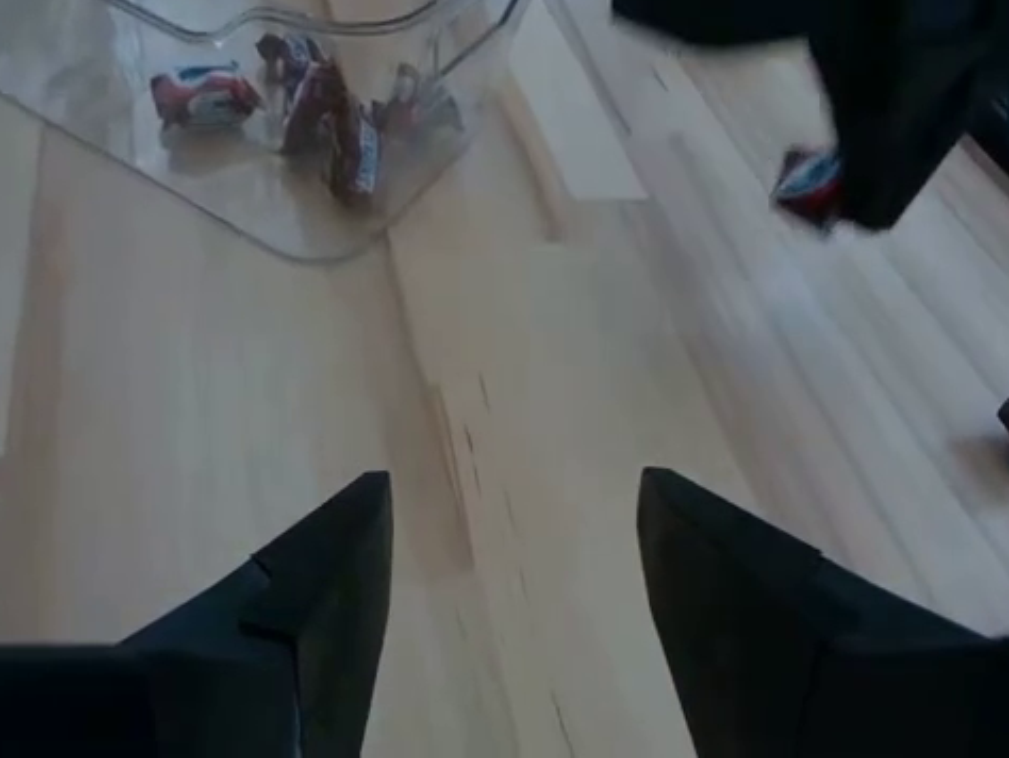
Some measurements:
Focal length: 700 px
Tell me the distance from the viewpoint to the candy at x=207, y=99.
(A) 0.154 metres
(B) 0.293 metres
B
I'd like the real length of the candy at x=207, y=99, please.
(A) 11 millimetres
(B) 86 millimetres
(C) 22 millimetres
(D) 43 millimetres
D
